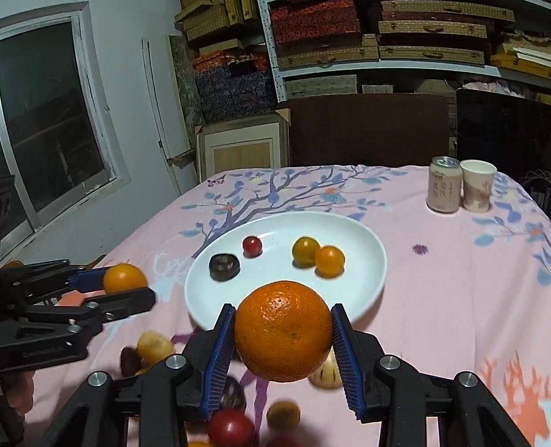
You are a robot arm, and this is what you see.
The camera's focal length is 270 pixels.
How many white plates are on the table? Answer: One
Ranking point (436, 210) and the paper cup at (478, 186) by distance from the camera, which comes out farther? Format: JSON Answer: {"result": "point (436, 210)"}
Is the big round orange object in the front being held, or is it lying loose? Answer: It is being held between the two dark gripper fingers.
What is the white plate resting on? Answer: A table with a pink floral tablecloth
